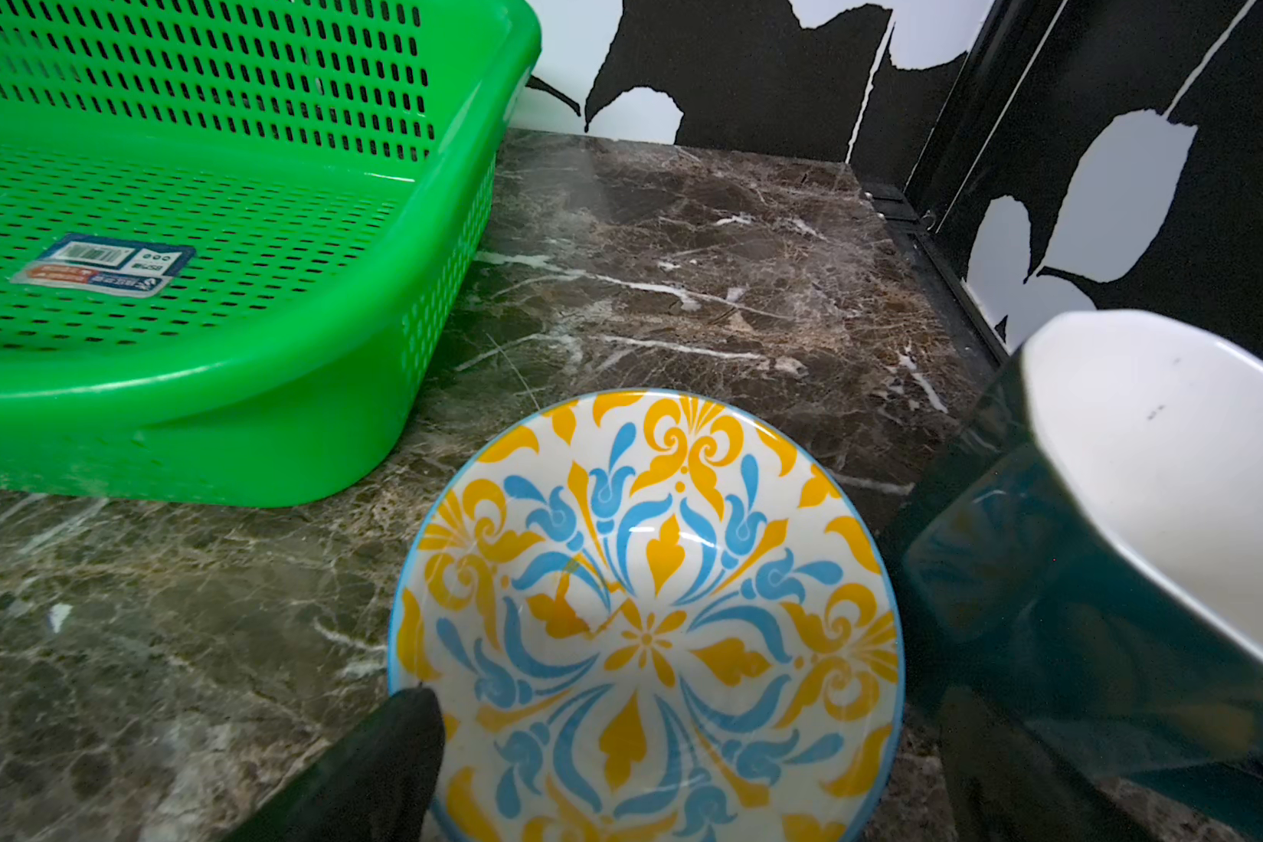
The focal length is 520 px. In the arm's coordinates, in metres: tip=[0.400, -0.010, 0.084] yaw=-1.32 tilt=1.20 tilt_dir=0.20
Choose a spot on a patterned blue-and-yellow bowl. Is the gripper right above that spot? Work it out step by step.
Patterned blue-and-yellow bowl: at (646, 623)
Where the gripper would land: (657, 770)
Offset right in the picture ≈ -0.005 m
Offset up in the picture ≈ 0.038 m
Picture right, in the arm's axes = (cos(yaw), sin(yaw)) = (cos(-1.32), sin(-1.32)) = (0.248, -0.969)
Picture up, in the arm's axes = (-sin(yaw), cos(yaw)) = (0.969, 0.248)
Move = offset right · picture right + offset up · picture up = -0.005 · (0.248, -0.969) + 0.038 · (0.969, 0.248) = (0.036, 0.014) m
Target = tip + move = (0.400, -0.010) + (0.036, 0.014) = (0.436, 0.004) m
Distance to move = √(0.036² + 0.014²) = 0.039 m
Lined up (within 0.02 m)? 0.039 ≥ 0.02, so no
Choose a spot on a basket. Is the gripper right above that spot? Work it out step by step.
Basket: at (253, 106)
Where the gripper would land: (657, 770)
Offset right in the picture ≈ -0.232 m
Offset up in the picture ≈ 0.271 m
Picture right, in the arm's axes = (cos(yaw), sin(yaw)) = (cos(-1.32), sin(-1.32)) = (0.248, -0.969)
Picture up, in the arm's axes = (-sin(yaw), cos(yaw)) = (0.969, 0.248)
Move = offset right · picture right + offset up · picture up = -0.232 · (0.248, -0.969) + 0.271 · (0.969, 0.248) = (0.205, 0.292) m
Target = tip + move = (0.400, -0.010) + (0.205, 0.292) = (0.605, 0.282) m
Distance to move = √(0.205² + 0.292²) = 0.357 m
Lined up (within 0.02 m)? 0.357 ≥ 0.02, so no
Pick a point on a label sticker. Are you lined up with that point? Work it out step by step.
Label sticker: at (89, 262)
Where the gripper would land: (657, 770)
Offset right in the picture ≈ -0.262 m
Offset up in the picture ≈ 0.173 m
Picture right, in the arm's axes = (cos(yaw), sin(yaw)) = (cos(-1.32), sin(-1.32)) = (0.248, -0.969)
Picture up, in the arm's axes = (-sin(yaw), cos(yaw)) = (0.969, 0.248)
Move = offset right · picture right + offset up · picture up = -0.262 · (0.248, -0.969) + 0.173 · (0.969, 0.248) = (0.103, 0.297) m
Target = tip + move = (0.400, -0.010) + (0.103, 0.297) = (0.503, 0.287) m
Distance to move = √(0.103² + 0.297²) = 0.314 m
Lined up (within 0.02 m)? 0.314 ≥ 0.02, so no
